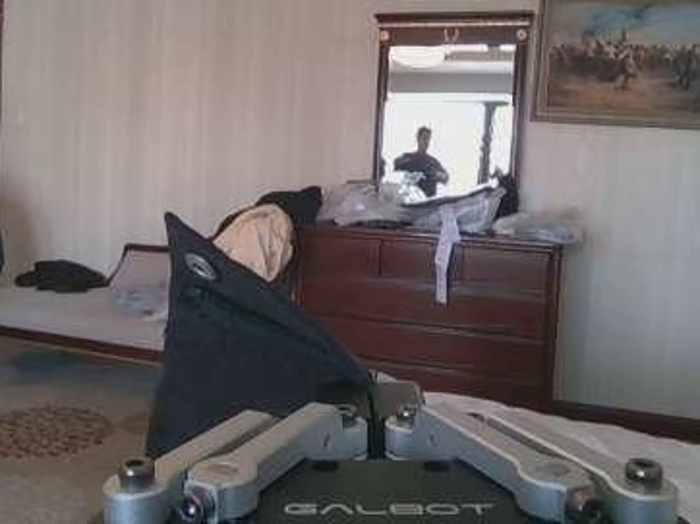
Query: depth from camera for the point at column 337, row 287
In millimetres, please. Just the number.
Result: 3456
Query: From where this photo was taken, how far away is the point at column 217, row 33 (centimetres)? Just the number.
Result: 403.6
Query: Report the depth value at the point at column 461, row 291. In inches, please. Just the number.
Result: 129.5
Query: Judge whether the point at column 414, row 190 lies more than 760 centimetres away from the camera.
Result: no
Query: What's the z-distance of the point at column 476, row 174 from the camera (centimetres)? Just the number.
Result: 365.2
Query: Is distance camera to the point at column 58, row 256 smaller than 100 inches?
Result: no
